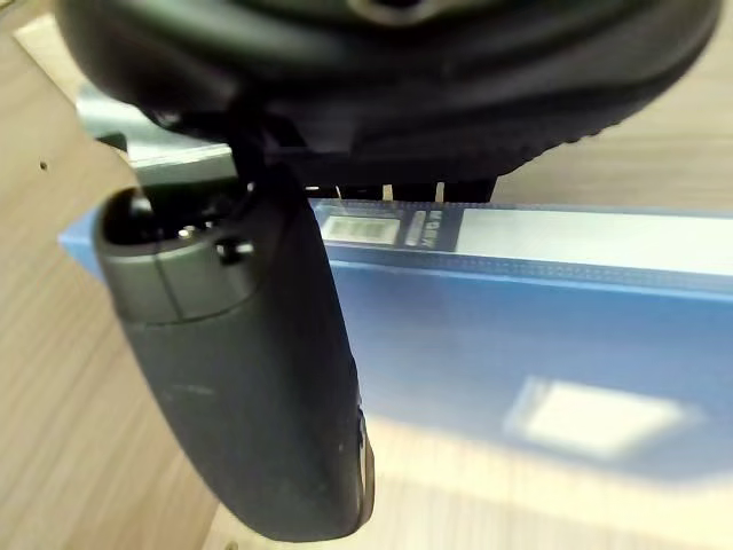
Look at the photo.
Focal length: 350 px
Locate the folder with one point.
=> <550, 332>
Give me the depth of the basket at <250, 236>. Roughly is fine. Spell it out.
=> not in this picture
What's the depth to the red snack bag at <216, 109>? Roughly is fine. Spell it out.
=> not found
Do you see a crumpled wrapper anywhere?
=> no
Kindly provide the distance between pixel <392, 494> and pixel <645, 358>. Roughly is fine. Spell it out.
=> ten inches
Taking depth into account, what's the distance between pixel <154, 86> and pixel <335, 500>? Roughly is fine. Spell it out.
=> three inches
